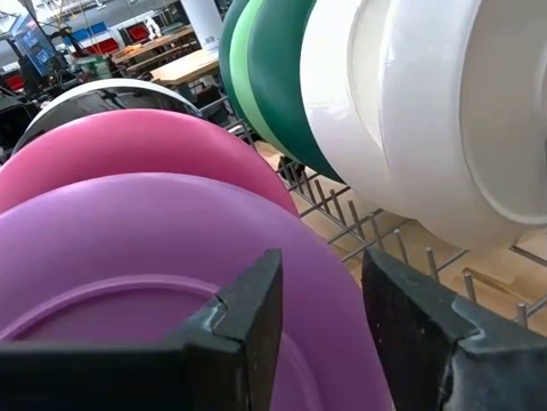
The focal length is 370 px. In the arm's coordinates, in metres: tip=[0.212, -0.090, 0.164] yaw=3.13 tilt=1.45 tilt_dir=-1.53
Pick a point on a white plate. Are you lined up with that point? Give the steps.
White plate: at (487, 56)
Spot straight below the gripper: (365, 362)
Error right in the picture ≈ 0.091 m
Error up in the picture ≈ 0.096 m
Picture right, in the arm's axes = (cos(yaw), sin(yaw)) = (cos(3.13), sin(3.13)) = (-1.000, 0.012)
Picture up, in the arm's axes = (-sin(yaw), cos(yaw)) = (-0.012, -1.000)
Move = error right · picture right + error up · picture up = 0.091 · (-1.000, 0.012) + 0.096 · (-0.012, -1.000) = (-0.092, -0.095) m
Target = tip + move = (0.212, -0.090) + (-0.092, -0.095) = (0.120, -0.185) m
Distance to move = √((-0.092)² + (-0.095)²) = 0.132 m
Lined up (within 0.02 m)? 0.132 ≥ 0.02, so no
